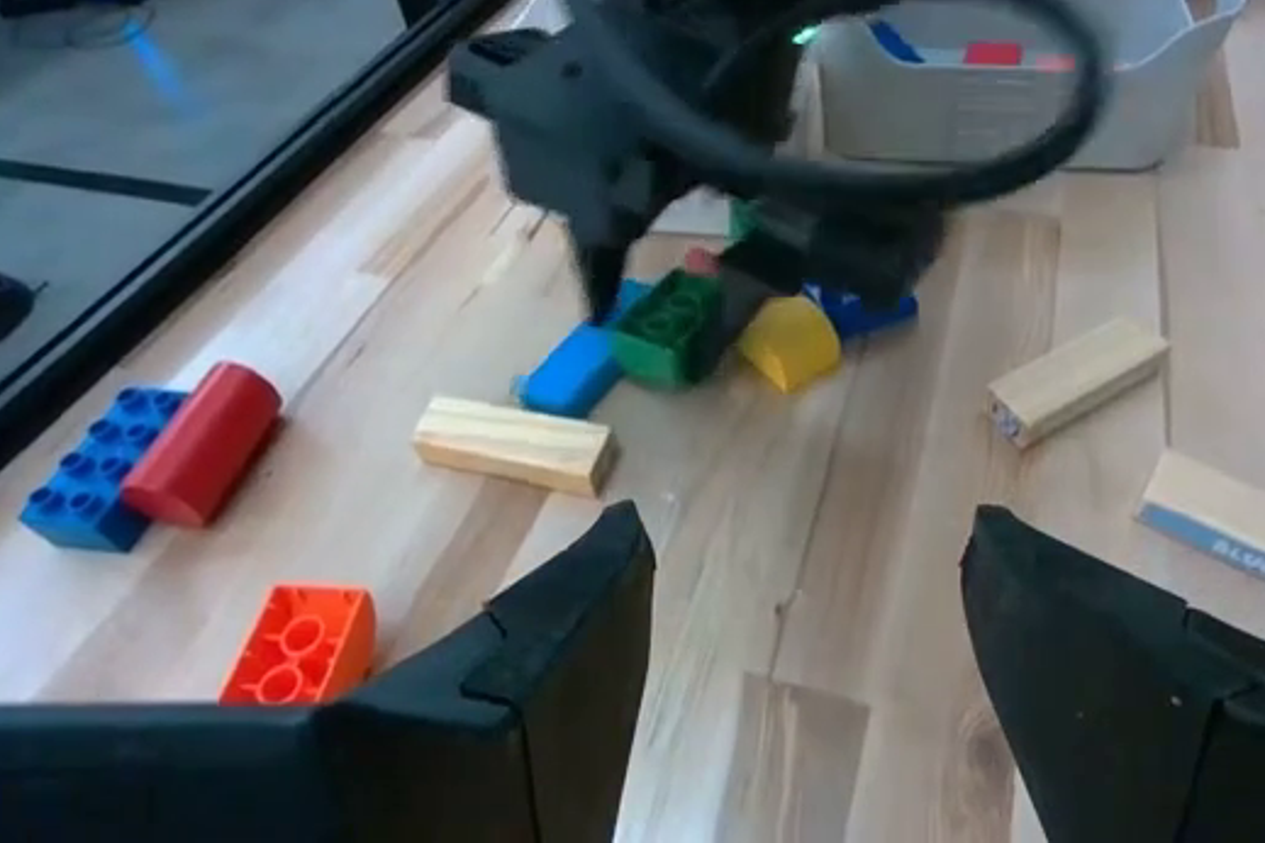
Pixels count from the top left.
If the image were rotated by four quarter turns, would the blue block located at column 76, row 512 sit on the left or right?
Left
Turned upside down by a half turn, would the image show the red block located at column 179, row 486 in its right half?
Yes
Which side should I shove the red block located at column 179, row 486 from, left or right, so it slides out of the frame across the closer side edge?
Right
To tow the blue block located at column 76, row 512 toward the nearer side edge of the picture, do you pull it right?
No
